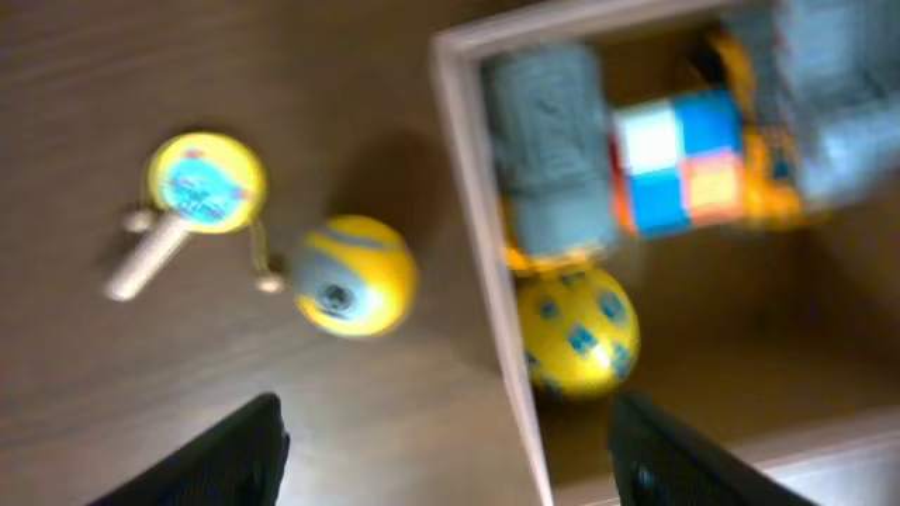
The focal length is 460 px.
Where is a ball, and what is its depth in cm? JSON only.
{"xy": [355, 273], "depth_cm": 20.3}
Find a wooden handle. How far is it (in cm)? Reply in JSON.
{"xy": [170, 234], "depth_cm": 23.3}
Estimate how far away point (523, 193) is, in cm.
18.0
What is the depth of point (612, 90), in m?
0.236
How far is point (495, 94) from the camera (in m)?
0.169
